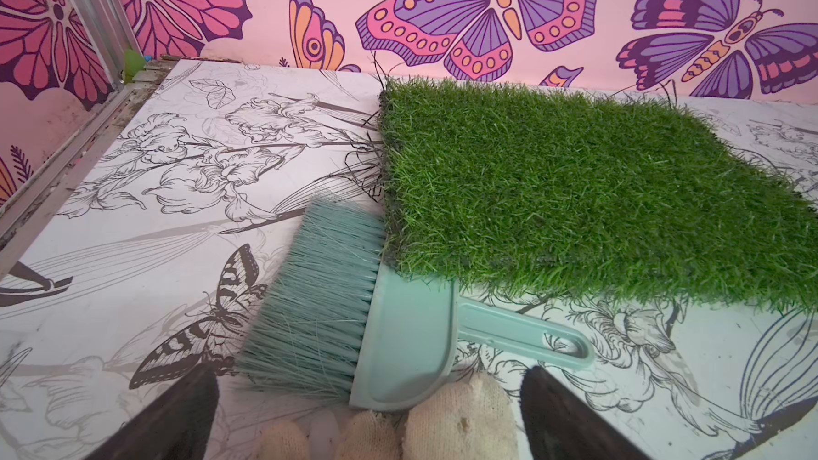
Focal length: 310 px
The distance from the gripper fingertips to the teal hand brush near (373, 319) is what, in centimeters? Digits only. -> 8.6
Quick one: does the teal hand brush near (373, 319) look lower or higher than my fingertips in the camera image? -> higher
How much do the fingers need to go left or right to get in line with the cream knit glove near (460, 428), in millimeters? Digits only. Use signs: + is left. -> -41
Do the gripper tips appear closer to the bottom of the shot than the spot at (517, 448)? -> no
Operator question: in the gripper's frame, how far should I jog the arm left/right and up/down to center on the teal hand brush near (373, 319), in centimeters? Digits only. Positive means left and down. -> (-0.2, 4.8)
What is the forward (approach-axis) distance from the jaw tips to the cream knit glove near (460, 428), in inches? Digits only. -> 0.8
